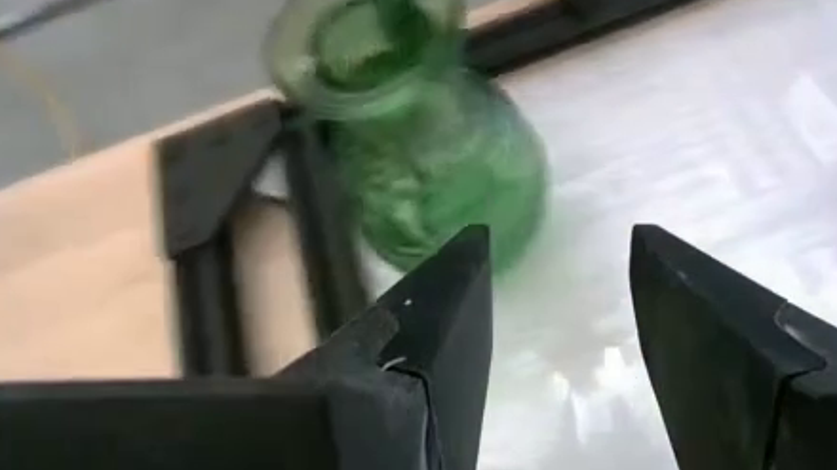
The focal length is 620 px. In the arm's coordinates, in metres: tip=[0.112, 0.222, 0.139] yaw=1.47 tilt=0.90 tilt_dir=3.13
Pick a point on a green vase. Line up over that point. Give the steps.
Green vase: at (408, 132)
Spot straight below the gripper: (579, 395)
Error right in the image ≈ -0.041 m
Error up in the image ≈ 0.052 m
Image right, in the arm's axes = (cos(yaw), sin(yaw)) = (cos(1.47), sin(1.47)) = (0.101, 0.995)
Image up, in the arm's axes = (-sin(yaw), cos(yaw)) = (-0.995, 0.101)
Move = error right × image right + error up × image up = -0.041 × (0.101, 0.995) + 0.052 × (-0.995, 0.101) = (-0.056, -0.036) m
Goal = tip + move = (0.112, 0.222) + (-0.056, -0.036) = (0.056, 0.186) m
Distance to move = √((-0.056)² + (-0.036)²) = 0.067 m
Lined up before moving (within 0.02 m)? 0.067 ≥ 0.02, so no
